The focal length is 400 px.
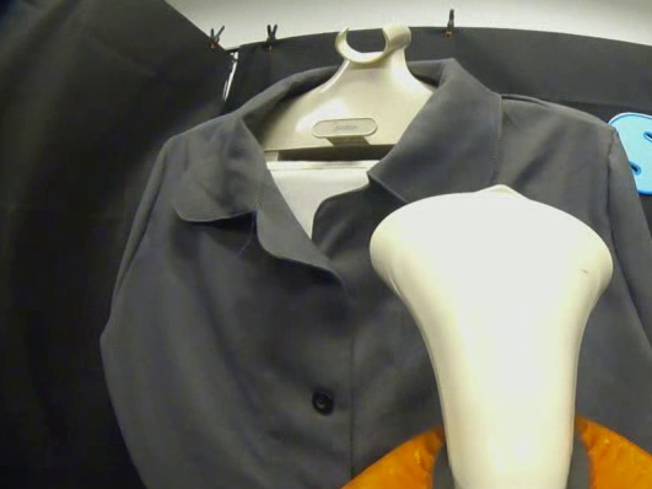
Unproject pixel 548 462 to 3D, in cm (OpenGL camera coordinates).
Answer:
(5.3, -7.0, -8.2)

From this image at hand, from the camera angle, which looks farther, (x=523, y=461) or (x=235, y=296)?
(x=235, y=296)

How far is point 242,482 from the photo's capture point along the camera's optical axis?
10.07 inches

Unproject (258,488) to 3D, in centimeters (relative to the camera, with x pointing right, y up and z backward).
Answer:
(-7.7, -19.8, -25.1)

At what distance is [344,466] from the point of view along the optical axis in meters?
0.231

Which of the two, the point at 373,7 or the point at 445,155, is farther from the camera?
the point at 373,7

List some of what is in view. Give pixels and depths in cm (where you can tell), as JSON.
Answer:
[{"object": "steamer", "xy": [500, 375], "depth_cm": 10.1}, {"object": "shirt", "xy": [254, 338], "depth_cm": 27.3}, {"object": "pale plastic hanger", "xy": [353, 105]}]

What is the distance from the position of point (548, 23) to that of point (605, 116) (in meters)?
0.803

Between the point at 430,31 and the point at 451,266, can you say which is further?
the point at 430,31

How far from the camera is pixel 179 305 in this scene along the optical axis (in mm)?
302

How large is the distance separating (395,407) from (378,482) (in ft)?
0.487

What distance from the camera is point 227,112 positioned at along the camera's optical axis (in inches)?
50.96

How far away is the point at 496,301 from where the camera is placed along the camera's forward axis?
0.368 feet

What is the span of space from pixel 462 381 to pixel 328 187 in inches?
7.97

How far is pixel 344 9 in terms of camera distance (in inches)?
60.36

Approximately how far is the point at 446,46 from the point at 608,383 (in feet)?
3.802

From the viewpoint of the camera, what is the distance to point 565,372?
0.099 m

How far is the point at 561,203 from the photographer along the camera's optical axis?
0.230m
